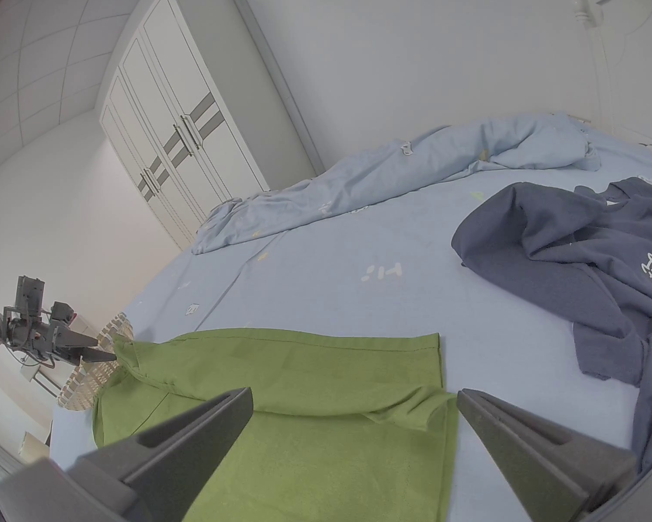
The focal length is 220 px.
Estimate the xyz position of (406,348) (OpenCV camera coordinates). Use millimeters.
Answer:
(65, 71, 166)

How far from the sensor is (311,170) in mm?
1574

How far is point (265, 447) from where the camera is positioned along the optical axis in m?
0.14

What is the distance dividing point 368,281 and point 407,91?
1.32 m

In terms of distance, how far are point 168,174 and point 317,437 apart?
79.78 inches

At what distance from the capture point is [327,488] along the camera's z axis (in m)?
0.10

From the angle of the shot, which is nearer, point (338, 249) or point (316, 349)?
point (316, 349)

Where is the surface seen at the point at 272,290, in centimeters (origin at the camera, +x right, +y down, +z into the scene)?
(-8.5, 4.6, 34.7)

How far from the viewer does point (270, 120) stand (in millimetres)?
1277

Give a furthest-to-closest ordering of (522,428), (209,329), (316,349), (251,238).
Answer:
(251,238) → (209,329) → (316,349) → (522,428)

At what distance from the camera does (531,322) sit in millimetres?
129

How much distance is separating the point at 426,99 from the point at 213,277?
1353 millimetres

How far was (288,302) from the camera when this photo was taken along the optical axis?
301 mm

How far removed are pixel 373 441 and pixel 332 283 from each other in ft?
0.65

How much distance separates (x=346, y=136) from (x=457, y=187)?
3.960 feet

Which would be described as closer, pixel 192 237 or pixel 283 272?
pixel 283 272

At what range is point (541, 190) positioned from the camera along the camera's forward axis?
0.14m

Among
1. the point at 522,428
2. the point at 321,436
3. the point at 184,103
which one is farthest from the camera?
the point at 184,103

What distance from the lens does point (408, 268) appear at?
0.827 feet

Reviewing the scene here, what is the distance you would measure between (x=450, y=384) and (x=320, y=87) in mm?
1623

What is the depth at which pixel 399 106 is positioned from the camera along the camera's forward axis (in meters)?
1.13

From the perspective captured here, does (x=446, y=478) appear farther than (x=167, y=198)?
No

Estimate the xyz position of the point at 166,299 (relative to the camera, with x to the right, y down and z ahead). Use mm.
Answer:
(-488, 106, 602)
